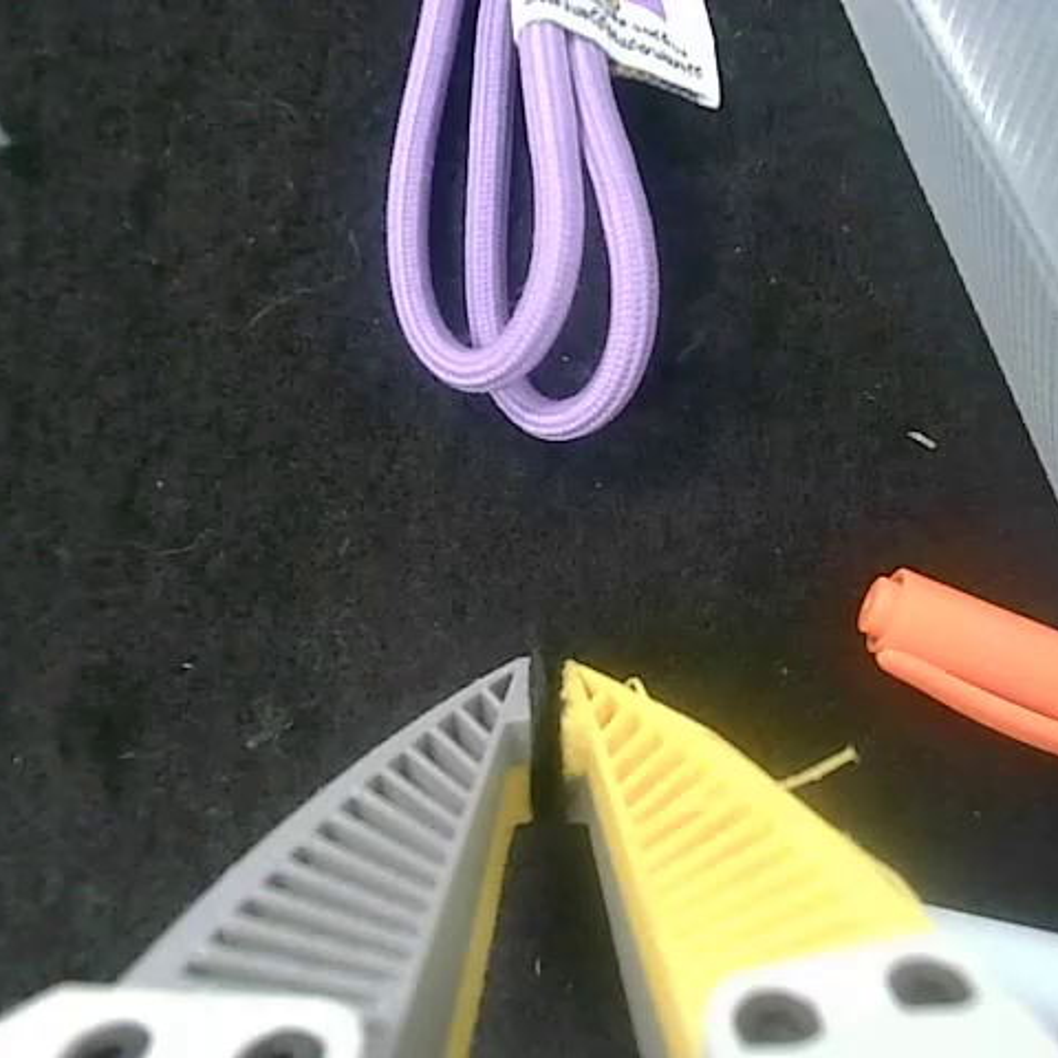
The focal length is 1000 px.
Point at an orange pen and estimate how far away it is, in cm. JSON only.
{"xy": [1012, 673], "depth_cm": 12.7}
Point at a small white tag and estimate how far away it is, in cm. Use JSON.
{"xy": [618, 34], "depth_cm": 13.4}
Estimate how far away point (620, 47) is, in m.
0.13
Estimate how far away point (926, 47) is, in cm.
13.8
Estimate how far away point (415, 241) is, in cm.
13.6
